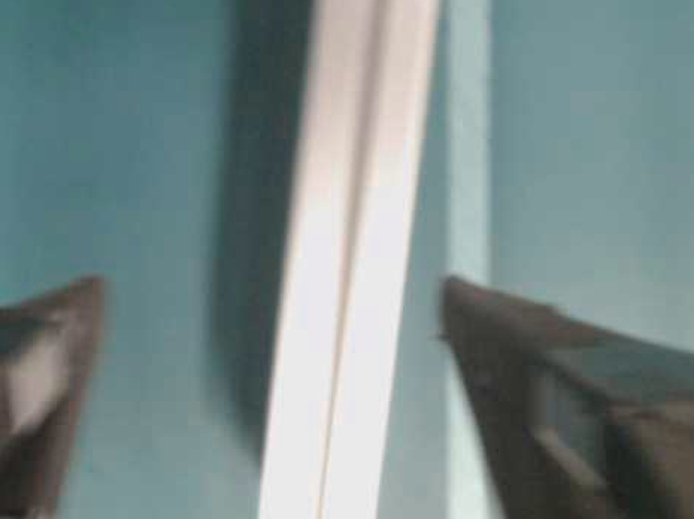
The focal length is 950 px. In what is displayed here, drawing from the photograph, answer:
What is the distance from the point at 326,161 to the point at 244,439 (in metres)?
0.104

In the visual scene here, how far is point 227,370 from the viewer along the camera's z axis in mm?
315

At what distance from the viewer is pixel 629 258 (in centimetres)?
31.1

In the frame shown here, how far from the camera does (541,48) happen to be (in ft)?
0.992

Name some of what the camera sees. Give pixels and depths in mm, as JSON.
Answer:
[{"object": "rail", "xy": [354, 273], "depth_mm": 277}]

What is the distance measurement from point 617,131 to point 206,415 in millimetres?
162

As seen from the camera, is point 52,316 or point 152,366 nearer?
point 52,316

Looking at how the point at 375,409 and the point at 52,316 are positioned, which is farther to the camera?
the point at 375,409

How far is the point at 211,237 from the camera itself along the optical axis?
12.18 inches

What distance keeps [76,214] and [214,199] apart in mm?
46

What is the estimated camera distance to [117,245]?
1.015 ft

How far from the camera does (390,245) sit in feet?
0.906

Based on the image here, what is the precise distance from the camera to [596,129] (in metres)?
0.306

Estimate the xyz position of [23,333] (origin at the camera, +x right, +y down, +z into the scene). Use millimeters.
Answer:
(-41, 9, 118)

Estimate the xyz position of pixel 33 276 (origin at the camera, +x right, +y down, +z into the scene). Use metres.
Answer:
(-0.104, 0.006, 0.310)

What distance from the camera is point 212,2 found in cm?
30.0

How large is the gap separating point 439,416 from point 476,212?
0.069 metres
